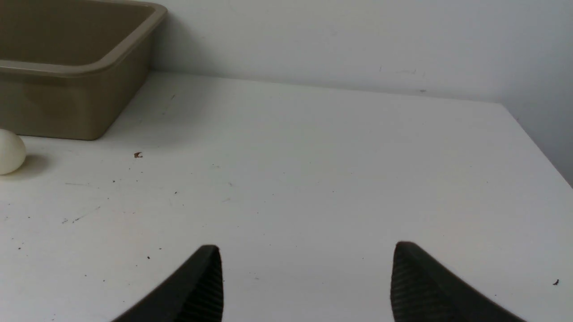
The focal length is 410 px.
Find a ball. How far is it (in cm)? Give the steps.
Pixel: (12, 148)
Endpoints: (12, 133), (12, 171)
Span in pixels = 171 − 133 = 38 px
Physical span ≈ 3.5 cm
Distance = focal length × physical span ÷ span in pixels = 410 × 3.5 ÷ 38 = 37.8 cm
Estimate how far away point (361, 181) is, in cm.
41.3
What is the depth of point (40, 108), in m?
0.388
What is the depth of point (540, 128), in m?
0.631
